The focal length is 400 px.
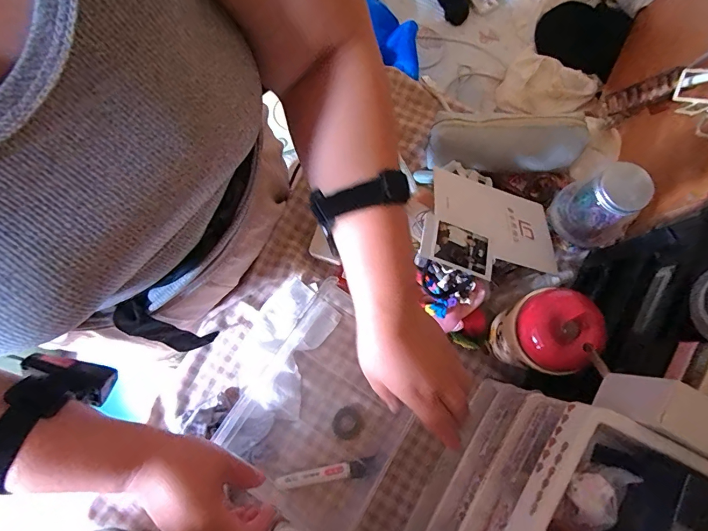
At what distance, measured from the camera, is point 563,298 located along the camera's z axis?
0.36m

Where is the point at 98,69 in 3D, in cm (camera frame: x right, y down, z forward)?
(-10.9, -8.4, 17.5)

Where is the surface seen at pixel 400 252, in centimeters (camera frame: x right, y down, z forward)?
(3.8, -1.0, 32.5)

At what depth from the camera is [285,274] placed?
1.685ft

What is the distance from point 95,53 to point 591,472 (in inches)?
13.90

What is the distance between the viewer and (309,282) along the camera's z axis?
50.7 centimetres

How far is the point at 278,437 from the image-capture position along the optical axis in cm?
47.7

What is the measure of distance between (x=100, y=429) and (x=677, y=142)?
30.20 inches

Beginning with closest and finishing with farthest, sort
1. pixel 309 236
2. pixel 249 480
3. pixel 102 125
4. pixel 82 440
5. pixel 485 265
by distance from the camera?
1. pixel 102 125
2. pixel 82 440
3. pixel 249 480
4. pixel 485 265
5. pixel 309 236

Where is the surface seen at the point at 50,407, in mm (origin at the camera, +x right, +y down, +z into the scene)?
(-233, 109, 318)

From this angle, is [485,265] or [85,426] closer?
[85,426]

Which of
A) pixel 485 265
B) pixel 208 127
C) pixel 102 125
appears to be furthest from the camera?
pixel 485 265

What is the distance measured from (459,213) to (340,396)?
261 millimetres

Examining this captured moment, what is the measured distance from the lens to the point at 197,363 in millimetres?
497

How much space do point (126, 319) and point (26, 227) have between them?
169 millimetres

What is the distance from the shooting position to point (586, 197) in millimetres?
442

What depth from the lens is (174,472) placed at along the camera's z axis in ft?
1.07

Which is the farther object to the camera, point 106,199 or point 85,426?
point 85,426

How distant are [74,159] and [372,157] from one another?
188mm

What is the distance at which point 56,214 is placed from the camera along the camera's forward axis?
0.20 metres

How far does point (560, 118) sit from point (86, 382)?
23.41 inches

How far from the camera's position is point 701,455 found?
0.767ft

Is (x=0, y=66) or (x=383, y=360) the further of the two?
(x=383, y=360)
